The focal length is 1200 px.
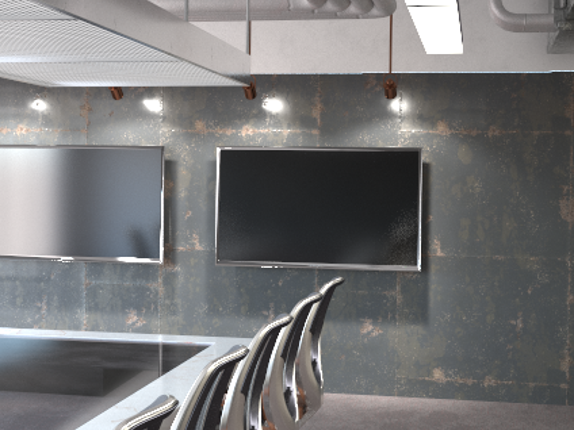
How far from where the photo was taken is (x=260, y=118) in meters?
9.62

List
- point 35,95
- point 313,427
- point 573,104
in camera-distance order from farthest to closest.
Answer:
point 35,95
point 573,104
point 313,427

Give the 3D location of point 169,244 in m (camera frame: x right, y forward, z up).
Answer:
(-0.96, 9.77, -0.24)

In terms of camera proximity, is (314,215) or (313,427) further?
(314,215)

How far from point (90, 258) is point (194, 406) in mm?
6219

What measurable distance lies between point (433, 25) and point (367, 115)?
3714 mm

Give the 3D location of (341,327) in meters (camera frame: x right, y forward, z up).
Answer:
(0.43, 9.57, -0.89)

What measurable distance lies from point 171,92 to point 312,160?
1304mm

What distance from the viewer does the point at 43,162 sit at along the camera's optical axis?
32.1 feet

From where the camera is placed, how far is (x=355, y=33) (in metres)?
9.48

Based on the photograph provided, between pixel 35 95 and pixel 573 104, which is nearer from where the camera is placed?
pixel 573 104

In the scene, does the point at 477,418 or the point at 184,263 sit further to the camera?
the point at 184,263

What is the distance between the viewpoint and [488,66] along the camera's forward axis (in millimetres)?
9329

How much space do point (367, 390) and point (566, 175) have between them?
2.26 meters

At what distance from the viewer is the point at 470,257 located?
940cm

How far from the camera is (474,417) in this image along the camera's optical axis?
8.78 metres

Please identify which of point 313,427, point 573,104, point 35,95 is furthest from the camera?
point 35,95

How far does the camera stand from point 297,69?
9.56 meters

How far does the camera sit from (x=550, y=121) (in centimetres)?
928

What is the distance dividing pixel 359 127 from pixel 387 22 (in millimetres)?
851

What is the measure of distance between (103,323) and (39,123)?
1.75 meters

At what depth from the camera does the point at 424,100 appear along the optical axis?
9.41 m

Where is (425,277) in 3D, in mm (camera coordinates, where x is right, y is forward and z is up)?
(1076, 9457, -490)
